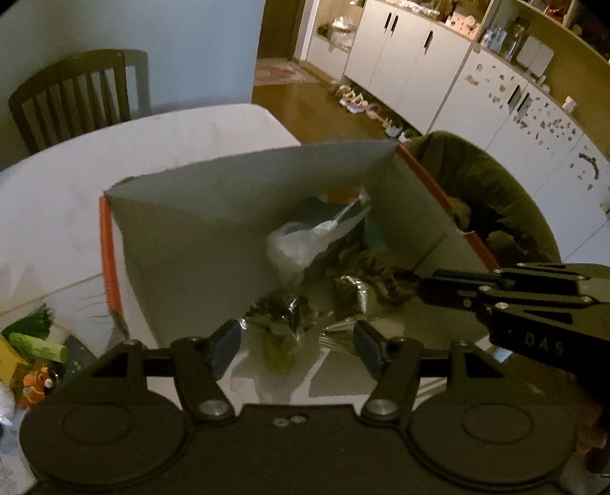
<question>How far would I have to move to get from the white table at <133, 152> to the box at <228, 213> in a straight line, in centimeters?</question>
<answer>22.1</answer>
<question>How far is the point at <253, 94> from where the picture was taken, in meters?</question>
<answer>1.880</answer>
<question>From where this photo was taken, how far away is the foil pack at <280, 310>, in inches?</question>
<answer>8.1</answer>
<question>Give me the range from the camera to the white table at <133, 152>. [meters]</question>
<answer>0.326</answer>
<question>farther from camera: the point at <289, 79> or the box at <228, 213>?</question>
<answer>point at <289, 79></answer>
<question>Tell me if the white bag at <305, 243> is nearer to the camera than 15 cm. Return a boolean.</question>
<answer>false</answer>
